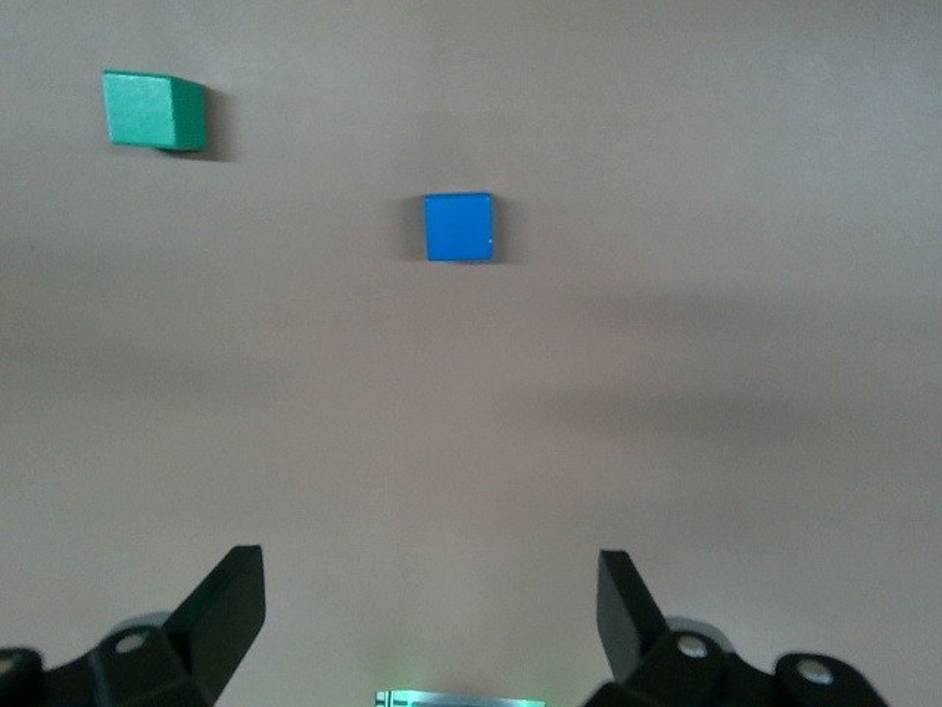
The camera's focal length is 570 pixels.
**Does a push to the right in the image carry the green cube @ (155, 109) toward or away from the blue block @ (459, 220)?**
Toward.

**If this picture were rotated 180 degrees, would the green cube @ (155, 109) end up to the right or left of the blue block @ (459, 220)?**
Right.

